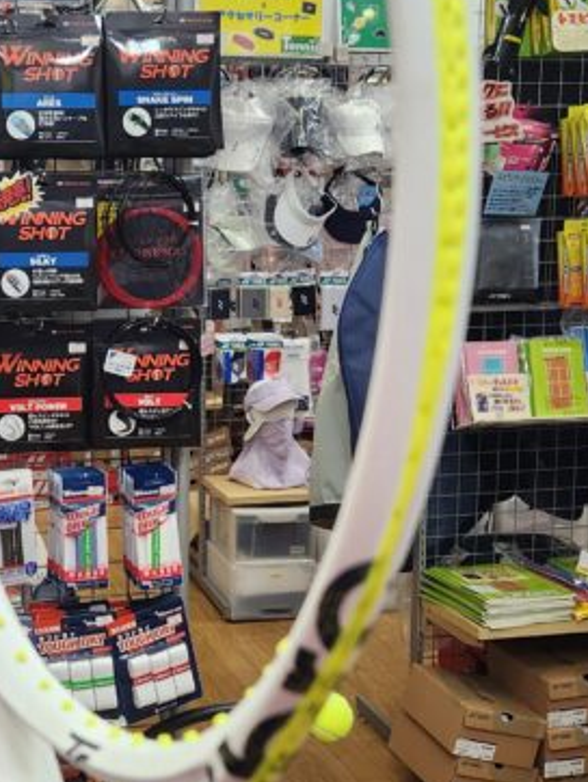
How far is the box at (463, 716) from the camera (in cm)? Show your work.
Endpoints: (401, 695), (539, 748)
Real size ≈ 34.8 cm
Size in the image = sqrt((539 - 401)^2 + (748 - 695)^2) = 148 px
Focal length ≈ 1470 px
Depth = focal length * real size / size in the image = 1470 * 34.8 / 148 = 345.6 cm
